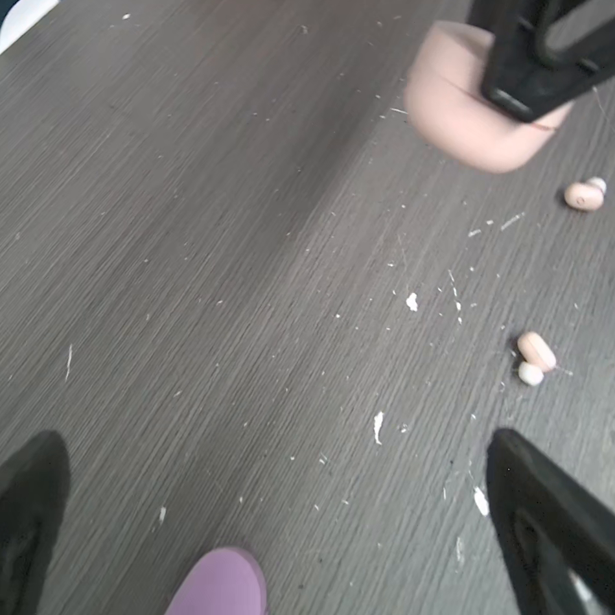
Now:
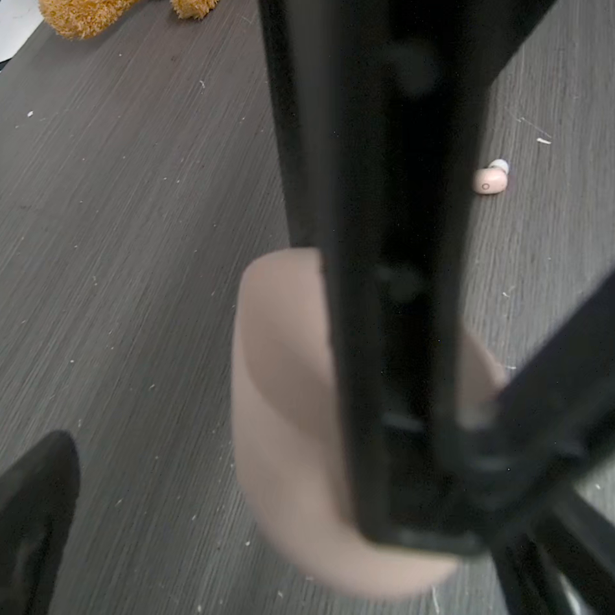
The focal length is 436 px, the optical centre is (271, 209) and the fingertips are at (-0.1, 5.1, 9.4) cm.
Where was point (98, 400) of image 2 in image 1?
[168, 300]
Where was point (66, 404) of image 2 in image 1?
[137, 297]
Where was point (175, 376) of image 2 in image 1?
[243, 298]
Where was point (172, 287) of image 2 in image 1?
[250, 218]
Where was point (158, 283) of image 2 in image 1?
[236, 211]
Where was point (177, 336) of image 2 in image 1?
[249, 264]
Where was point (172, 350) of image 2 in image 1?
[243, 275]
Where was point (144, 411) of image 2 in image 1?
[209, 322]
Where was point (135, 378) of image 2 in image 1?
[204, 290]
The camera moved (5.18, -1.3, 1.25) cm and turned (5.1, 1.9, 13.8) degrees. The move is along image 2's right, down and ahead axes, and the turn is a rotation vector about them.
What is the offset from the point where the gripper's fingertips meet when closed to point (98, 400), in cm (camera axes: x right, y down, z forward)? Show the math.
Match in image 1: (168, 300)
Lens distortion: small
Corrected for the turn = (168, 300) rotated by (-5.1, -1.9, -13.8) degrees = (180, 367)
Disparity in x = 180 − 98 = 82 px
Pixels from centre = 180 − 271 = -91 px
Depth = (focal length × move right − pixels from centre × move ahead) / disparity = (436 × 5.18 − (-91) × 1.25) / 82 = (2258.48 − (-113.75)) / 82 = 2372.23 / 82 = 28.9 cm
Right of the camera ≈ -11.5 cm
Down from the camera ≈ 11.8 cm
From the fingertips = (right, down, depth) − fingertips = (-11.5, 11.8, 28.9) − (-0.1, 5.1, 9.4) = (-11.4, 6.7, 19.5) cm
Would closing now pinch that exact spot? no
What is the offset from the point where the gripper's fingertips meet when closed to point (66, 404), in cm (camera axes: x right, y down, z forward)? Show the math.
Match in image 1: (137, 297)
Lens distortion: small
Corrected for the turn = (137, 297) rotated by (-5.1, -1.9, -13.8) degrees = (148, 372)
Disparity in x = 148 − 66 = 82 px
Pixels from centre = 148 − 271 = -123 px
Depth = (focal length × move right − pixels from centre × move ahead) / disparity = (436 × 5.18 − (-123) × 1.25) / 82 = (2258.48 − (-153.75)) / 82 = 2412.23 / 82 = 29.4 cm
Right of the camera ≈ -13.9 cm
Down from the camera ≈ 12.3 cm
From the fingertips = (right, down, depth) − fingertips = (-13.9, 12.3, 29.4) − (-0.1, 5.1, 9.4) = (-13.8, 7.2, 20.0) cm
Would closing now pinch that exact spot? no
